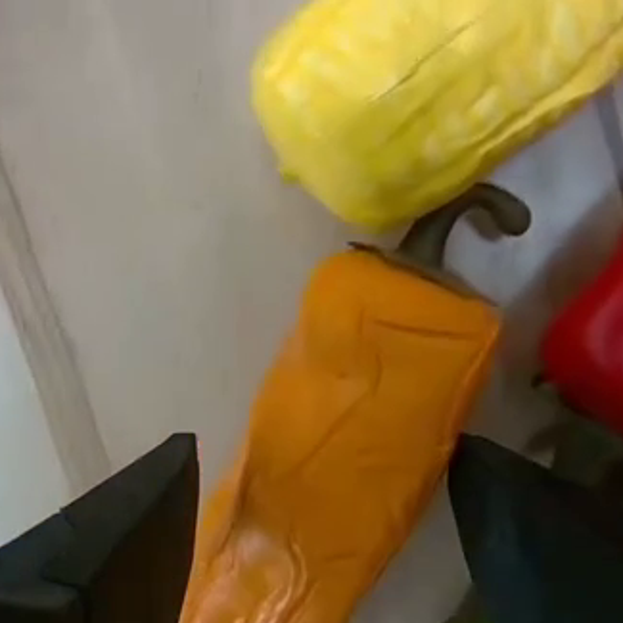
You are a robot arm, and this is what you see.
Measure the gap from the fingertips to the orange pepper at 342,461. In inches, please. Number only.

0.2

